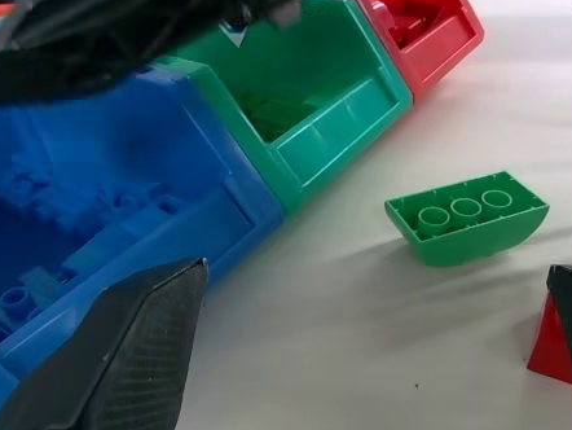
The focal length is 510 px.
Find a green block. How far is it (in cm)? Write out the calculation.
Location: (456, 224)
Endpoints: (406, 236), (544, 202)
Size in the image = sqrt((544 - 406)^2 + (236 - 202)^2) = 142 px
Physical size ≈ 5.7 cm
Distance from the camera = focal length * physical size / size in the image = 510 * 5.7 / 142 = 20.5 cm
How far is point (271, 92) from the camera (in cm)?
30.5
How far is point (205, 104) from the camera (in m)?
0.187
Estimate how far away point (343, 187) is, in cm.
25.8
